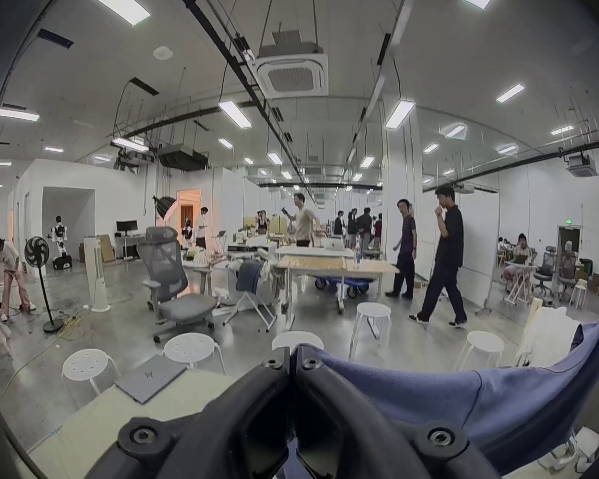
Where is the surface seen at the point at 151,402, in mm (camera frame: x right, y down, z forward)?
(-586, 631, 531)

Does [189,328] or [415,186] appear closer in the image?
[189,328]

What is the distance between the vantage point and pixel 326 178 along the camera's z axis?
7.849 m

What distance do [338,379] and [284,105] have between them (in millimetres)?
7154

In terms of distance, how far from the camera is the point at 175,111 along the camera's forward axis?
5.059 metres

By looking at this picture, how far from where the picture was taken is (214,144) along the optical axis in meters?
6.763

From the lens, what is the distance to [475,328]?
1.931 meters

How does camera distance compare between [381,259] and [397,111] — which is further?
[381,259]

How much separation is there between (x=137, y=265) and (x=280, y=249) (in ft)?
15.913

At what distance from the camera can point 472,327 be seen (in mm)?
1987

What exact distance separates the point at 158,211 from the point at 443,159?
32.096 feet

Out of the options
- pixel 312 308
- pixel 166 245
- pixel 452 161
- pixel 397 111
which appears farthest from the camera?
pixel 452 161

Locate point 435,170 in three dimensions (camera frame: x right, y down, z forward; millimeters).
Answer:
(4766, -2494, 6331)

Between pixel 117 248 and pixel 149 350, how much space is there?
5.662 metres

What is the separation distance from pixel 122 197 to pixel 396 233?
27.887 ft

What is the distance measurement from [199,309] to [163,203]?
221.46 inches

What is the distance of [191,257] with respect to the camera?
7.627ft

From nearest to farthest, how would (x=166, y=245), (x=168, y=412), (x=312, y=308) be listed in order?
(x=168, y=412) < (x=166, y=245) < (x=312, y=308)

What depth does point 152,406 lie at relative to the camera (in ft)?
1.695

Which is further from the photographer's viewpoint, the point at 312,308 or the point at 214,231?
the point at 214,231

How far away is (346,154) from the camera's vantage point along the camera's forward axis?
7674mm

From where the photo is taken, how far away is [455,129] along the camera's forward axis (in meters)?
5.228

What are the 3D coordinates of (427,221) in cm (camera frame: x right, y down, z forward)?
(287.5, -45.2, 426.0)
